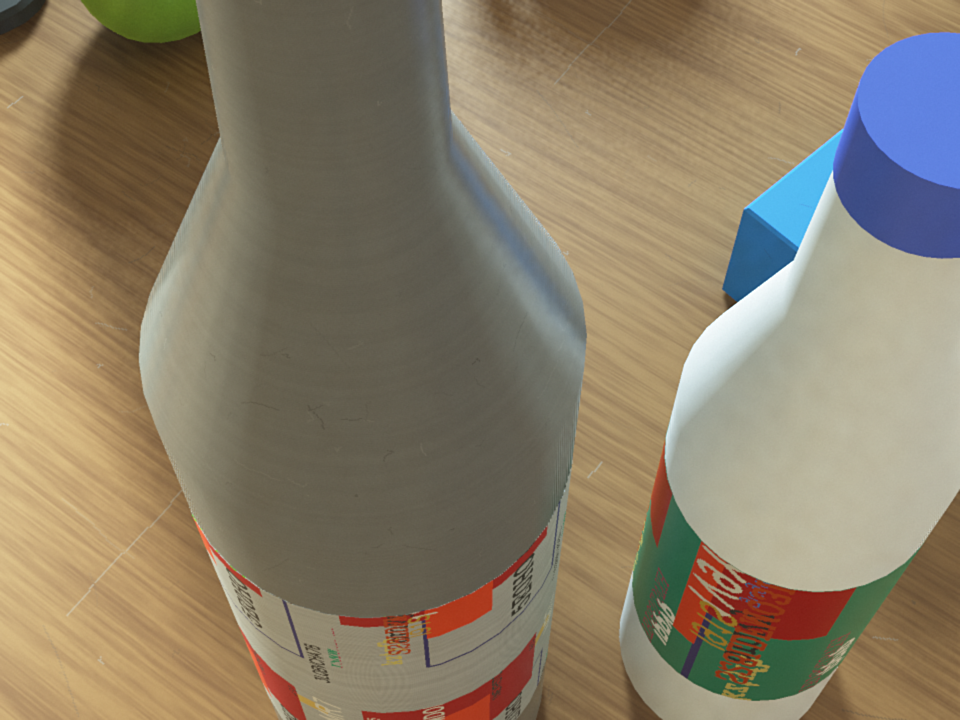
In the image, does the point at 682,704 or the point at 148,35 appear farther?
the point at 148,35

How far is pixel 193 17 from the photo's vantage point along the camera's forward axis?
497mm

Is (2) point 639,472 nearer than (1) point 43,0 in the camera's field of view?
Yes

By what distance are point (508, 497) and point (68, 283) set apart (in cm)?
28.1

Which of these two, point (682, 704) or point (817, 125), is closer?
point (682, 704)

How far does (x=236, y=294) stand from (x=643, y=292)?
0.281m

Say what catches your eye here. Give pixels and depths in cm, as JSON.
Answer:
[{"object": "bottle", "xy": [813, 424], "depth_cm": 25.5}]

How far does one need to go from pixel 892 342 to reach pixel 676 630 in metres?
0.129

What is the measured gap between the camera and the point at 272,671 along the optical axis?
308mm

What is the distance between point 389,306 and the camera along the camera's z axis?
196 mm

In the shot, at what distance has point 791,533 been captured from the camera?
27.2 cm

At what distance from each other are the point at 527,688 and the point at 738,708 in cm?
6.0

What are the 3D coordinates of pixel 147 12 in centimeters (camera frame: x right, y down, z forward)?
(-11.5, -12.0, 48.8)

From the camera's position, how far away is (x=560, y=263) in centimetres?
23.7

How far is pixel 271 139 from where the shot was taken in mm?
175

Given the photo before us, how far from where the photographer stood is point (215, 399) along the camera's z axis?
0.214 meters

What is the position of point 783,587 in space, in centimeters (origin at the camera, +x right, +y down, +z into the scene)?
(6.3, 4.7, 29.2)

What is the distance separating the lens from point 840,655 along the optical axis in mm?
343
